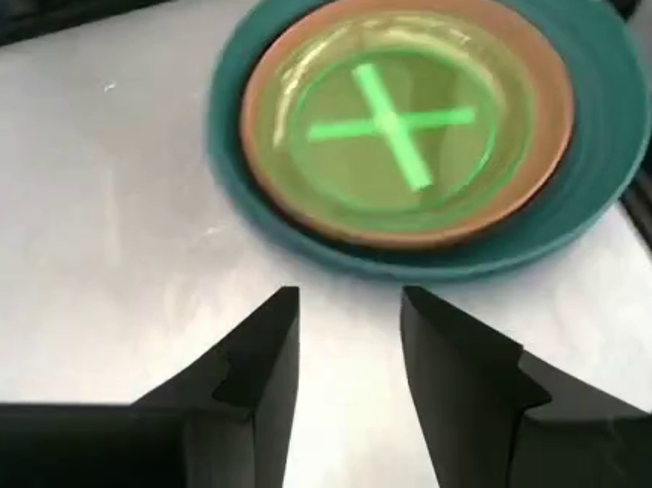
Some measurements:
In a left-to-right mirrored copy of this picture, which half holds the part of the large dark teal plate located at <605, 125>: right or left?
Answer: left
Viewed in portrait after an anticlockwise quarter-turn, does the large dark teal plate located at <605, 125> lie toward the bottom or top?
Answer: top
